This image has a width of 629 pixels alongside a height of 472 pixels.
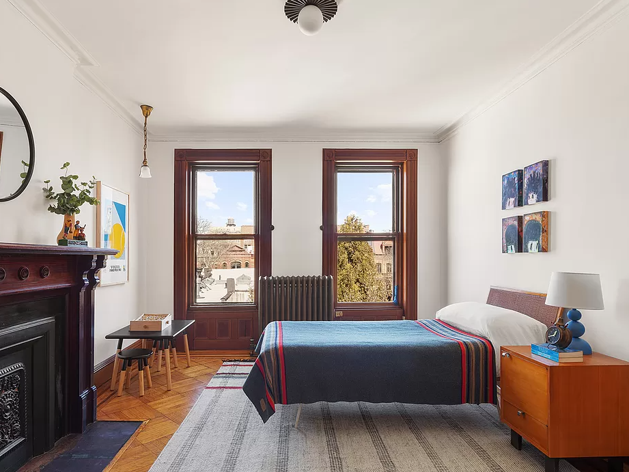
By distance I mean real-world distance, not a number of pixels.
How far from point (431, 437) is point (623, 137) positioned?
88.5 inches

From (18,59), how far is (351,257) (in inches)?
154

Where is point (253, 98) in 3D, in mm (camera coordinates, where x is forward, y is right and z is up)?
(3887, -611, 1360)

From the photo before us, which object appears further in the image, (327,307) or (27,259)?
(327,307)

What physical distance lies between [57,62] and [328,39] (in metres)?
1.96

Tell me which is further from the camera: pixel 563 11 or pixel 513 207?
pixel 513 207

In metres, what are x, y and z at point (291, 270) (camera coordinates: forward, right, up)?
(5.03, -0.31, -0.45)

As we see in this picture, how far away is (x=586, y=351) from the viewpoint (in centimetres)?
243

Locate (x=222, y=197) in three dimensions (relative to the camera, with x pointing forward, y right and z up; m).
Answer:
(5.08, -1.22, 0.50)

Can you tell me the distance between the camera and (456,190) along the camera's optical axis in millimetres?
4840

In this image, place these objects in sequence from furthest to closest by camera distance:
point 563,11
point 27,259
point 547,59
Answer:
point 547,59 → point 563,11 → point 27,259

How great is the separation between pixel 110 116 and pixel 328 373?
10.7 ft

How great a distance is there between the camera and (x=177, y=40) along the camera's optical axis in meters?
2.80

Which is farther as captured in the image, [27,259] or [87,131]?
[87,131]

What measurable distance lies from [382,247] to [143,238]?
121 inches

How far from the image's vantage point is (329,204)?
509 centimetres

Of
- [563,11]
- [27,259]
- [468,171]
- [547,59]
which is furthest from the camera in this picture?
[468,171]

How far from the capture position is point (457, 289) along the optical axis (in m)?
4.80

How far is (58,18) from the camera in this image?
2494 mm

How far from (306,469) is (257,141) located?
3.86 metres

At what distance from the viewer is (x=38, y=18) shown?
2.45 metres

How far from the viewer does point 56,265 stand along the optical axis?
241cm

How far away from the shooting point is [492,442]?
2612 millimetres
